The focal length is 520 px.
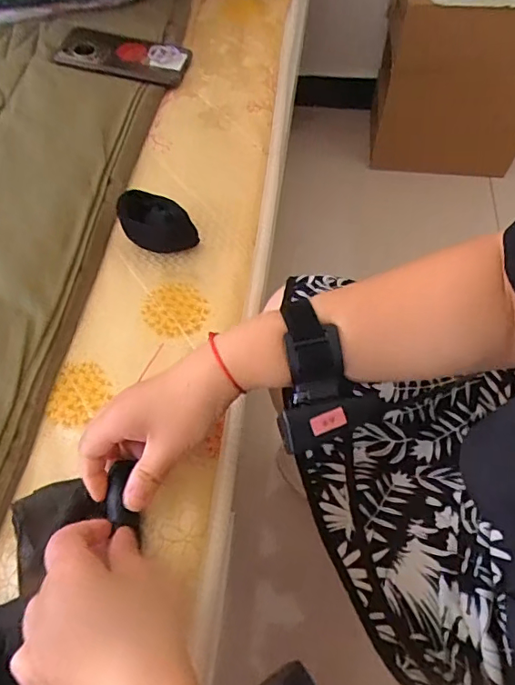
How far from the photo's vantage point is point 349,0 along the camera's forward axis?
1.119 m

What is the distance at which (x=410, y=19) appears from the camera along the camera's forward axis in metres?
0.866

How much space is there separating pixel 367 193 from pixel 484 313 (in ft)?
3.050

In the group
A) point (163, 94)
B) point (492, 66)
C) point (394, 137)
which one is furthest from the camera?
point (394, 137)

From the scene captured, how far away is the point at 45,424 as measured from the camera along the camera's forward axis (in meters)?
0.429

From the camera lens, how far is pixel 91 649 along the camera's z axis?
27.3 cm

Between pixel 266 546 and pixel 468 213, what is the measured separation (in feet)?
3.097

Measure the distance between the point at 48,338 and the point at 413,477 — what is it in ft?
1.134

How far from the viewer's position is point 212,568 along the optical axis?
1.228 ft

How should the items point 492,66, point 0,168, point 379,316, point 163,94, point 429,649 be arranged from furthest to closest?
1. point 492,66
2. point 163,94
3. point 0,168
4. point 429,649
5. point 379,316

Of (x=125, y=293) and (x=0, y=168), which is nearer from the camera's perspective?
(x=125, y=293)

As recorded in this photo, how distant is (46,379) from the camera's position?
0.444 meters

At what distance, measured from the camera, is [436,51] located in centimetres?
92.9

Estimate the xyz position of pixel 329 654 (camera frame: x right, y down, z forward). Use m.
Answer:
(0.174, 0.752, 1.246)

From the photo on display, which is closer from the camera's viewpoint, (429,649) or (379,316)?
(379,316)

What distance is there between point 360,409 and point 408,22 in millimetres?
804

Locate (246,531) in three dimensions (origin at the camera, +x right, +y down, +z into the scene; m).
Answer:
(-0.028, 0.475, 1.297)

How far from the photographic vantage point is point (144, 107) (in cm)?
61.8

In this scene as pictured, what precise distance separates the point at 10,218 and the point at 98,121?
163 mm

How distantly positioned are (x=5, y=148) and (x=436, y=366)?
505 mm

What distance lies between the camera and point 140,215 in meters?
0.505

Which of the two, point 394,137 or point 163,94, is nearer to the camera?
point 163,94

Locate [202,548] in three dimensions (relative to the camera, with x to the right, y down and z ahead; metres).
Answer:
(-0.040, 0.151, 0.380)
